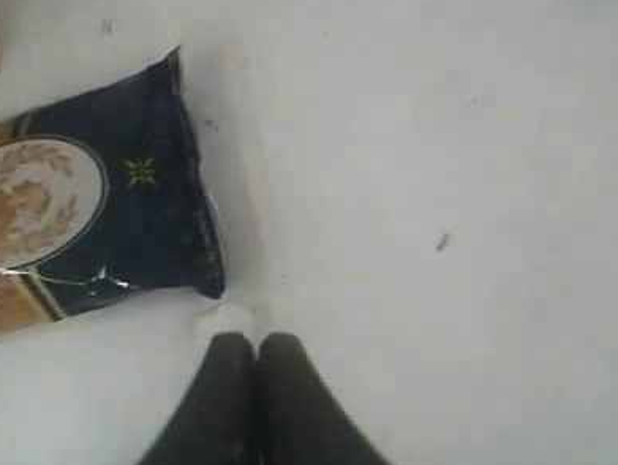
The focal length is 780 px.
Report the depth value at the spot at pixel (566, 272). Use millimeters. Roughly 258 millimeters.
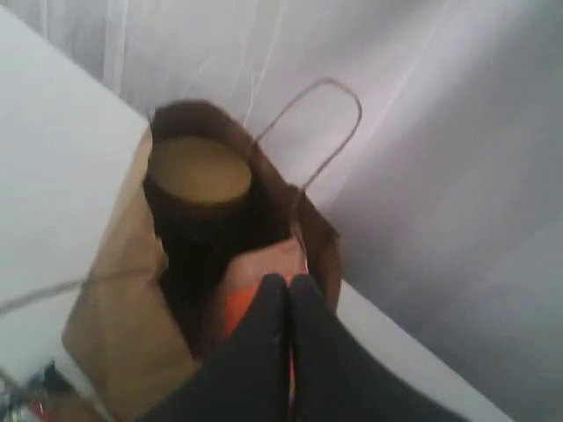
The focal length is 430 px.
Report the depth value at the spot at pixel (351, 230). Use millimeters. Roughly 713 millimeters.
